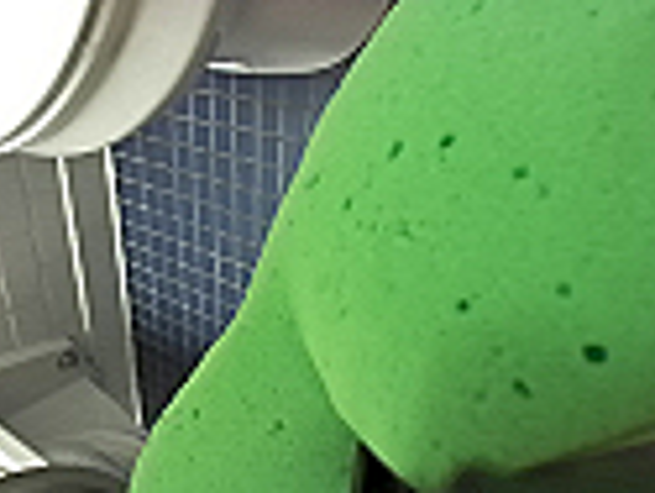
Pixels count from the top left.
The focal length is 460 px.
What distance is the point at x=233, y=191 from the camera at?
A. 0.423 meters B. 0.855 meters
B
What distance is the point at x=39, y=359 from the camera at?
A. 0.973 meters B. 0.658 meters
A
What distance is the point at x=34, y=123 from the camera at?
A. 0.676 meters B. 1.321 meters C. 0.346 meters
C
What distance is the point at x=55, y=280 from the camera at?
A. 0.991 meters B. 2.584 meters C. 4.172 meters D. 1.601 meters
A
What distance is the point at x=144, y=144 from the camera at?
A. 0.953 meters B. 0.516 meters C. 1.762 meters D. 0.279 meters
A
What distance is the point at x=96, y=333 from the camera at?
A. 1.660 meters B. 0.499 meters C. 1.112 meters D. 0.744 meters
C
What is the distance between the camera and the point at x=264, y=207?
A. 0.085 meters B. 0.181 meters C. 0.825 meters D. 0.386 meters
C
